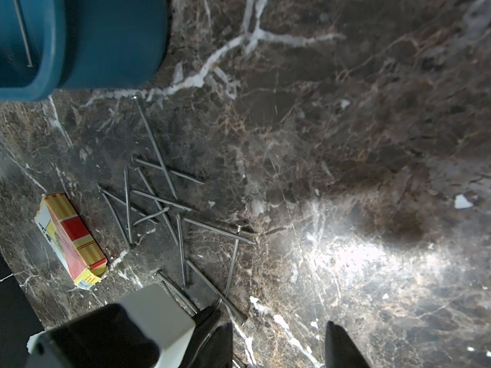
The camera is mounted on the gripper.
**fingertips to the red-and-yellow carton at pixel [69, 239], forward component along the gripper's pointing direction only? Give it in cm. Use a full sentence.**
Looking down the gripper's axis, the fingertips are behind the red-and-yellow carton at pixel [69, 239] by 14.8cm.

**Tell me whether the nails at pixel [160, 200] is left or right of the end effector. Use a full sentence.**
The lateral correction needed for the nails at pixel [160, 200] is to the left.

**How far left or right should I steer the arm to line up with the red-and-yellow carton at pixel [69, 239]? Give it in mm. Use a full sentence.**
Seen from the wrist camera, the red-and-yellow carton at pixel [69, 239] is offset from the fingertips by 237mm to the left.

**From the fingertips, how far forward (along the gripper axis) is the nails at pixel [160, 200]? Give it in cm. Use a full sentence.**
The forward distance from the fingertips along the gripper's axis to the nails at pixel [160, 200] is 10.7cm.

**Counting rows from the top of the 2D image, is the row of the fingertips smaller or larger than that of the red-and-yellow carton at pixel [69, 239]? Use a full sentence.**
The row number is larger for the fingertips.

